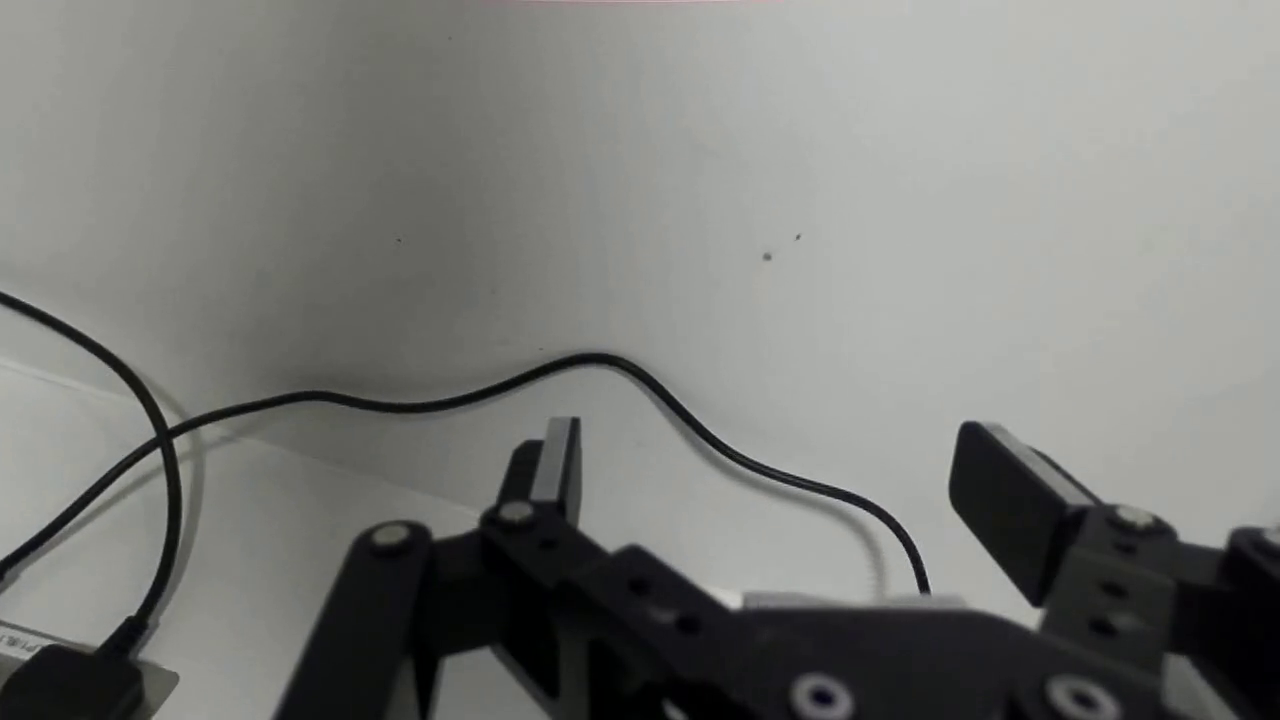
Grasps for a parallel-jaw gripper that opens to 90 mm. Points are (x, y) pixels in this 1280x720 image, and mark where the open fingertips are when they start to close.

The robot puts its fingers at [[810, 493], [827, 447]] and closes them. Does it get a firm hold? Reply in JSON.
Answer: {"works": true}

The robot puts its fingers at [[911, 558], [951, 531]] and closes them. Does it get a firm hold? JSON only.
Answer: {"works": false, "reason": "off_balance"}

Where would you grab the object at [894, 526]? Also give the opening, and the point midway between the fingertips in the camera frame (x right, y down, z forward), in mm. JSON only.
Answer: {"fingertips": [[815, 504], [854, 445]], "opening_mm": 53, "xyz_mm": [129, 73, 430]}

